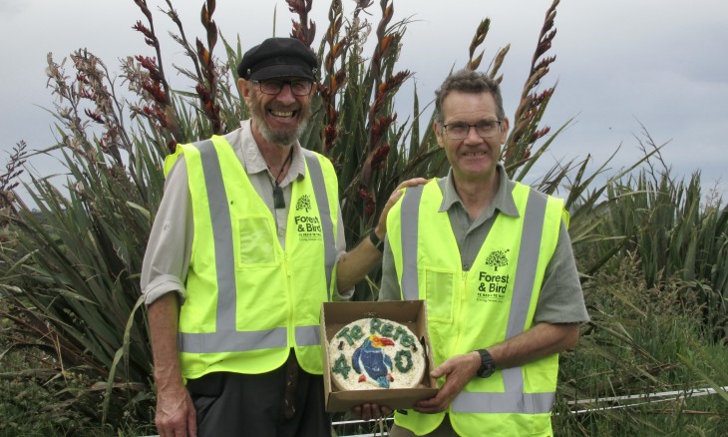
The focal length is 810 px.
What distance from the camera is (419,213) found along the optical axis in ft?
9.39

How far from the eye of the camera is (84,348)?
4895 millimetres

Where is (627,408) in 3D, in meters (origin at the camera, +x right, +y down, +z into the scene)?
(1.40, 1.00, 4.26)

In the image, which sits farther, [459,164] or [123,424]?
[123,424]

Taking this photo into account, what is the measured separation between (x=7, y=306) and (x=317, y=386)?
3052 millimetres

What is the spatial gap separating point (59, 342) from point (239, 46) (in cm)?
230

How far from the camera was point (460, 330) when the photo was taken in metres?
2.71

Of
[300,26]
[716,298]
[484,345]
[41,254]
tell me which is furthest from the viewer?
[716,298]

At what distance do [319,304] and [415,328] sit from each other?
37cm

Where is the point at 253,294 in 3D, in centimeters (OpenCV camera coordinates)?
(-38, 26, 276)

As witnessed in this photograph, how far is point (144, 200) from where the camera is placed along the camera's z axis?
485cm

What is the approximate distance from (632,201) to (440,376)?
5.82 metres

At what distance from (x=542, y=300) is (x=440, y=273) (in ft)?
1.17

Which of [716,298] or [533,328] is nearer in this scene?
[533,328]

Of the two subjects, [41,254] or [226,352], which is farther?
[41,254]

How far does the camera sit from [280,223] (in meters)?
2.91

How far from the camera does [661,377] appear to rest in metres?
4.97

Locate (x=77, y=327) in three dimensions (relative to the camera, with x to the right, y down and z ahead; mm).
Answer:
(-1773, 675, 4984)

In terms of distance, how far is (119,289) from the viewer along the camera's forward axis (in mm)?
4535

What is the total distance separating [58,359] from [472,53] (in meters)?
3.04

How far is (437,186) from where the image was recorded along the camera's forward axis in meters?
2.95

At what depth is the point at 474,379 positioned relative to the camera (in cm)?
267

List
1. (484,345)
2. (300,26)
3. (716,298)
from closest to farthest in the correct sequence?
(484,345) → (300,26) → (716,298)
